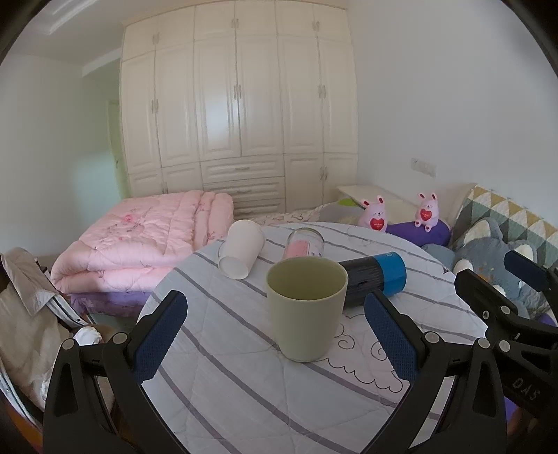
How far back from the lens is the round cloth-covered table at <243, 384>, in mm? A rough figure will do. Leave out the unit.
181

Is the folded pink quilt at <139, 244> or the white wardrobe at <237, 115> the nearer one?
folded pink quilt

camera to the white paper cup at <241, 253> distance pls
Give it in mm. A rough figure will do. Leave out the unit.
341

